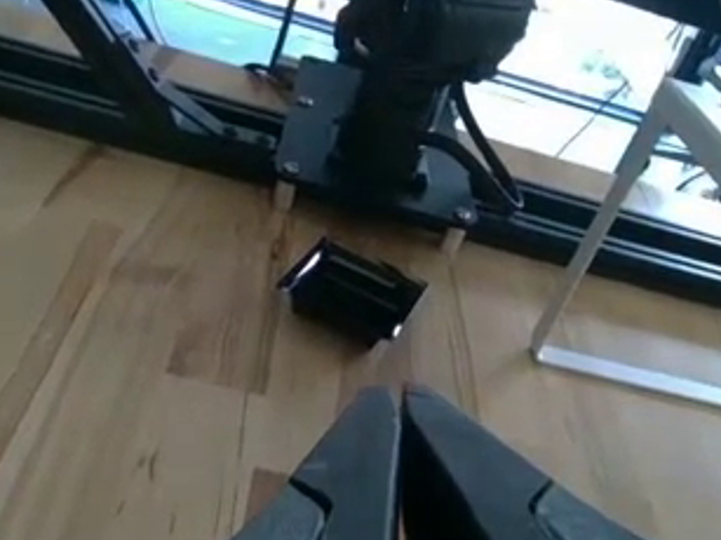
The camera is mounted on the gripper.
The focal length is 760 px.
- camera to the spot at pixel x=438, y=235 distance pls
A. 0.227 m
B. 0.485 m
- B
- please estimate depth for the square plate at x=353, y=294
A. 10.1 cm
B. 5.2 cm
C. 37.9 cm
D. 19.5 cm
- C
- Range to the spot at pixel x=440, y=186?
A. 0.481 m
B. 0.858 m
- A
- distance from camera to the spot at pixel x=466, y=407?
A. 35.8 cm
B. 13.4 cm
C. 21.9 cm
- A
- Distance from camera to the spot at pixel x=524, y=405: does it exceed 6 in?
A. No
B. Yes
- B
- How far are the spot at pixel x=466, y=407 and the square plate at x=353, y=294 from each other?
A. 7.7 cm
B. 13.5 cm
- A
